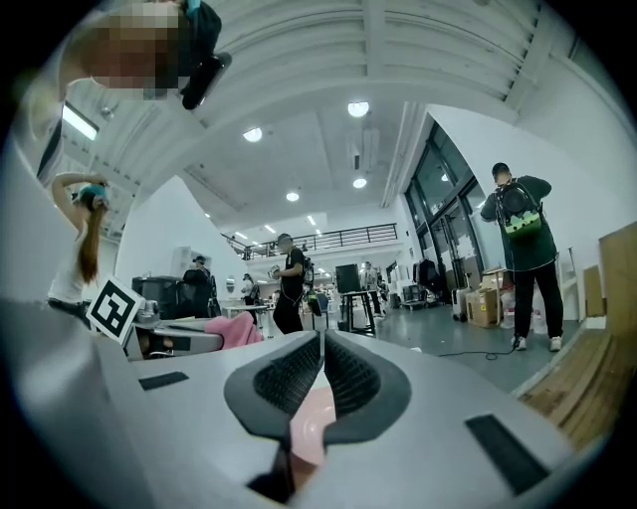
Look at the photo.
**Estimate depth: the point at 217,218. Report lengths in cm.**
Its depth is about 638.3 centimetres.

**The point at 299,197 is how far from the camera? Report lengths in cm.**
Around 637.5 centimetres.

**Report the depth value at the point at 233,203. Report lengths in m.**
That's 6.009 metres.

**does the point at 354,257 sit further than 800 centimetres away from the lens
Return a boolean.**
False

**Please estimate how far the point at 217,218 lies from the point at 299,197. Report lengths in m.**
I get 4.175 metres.

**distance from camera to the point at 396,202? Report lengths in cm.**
It's 591.7 centimetres away.

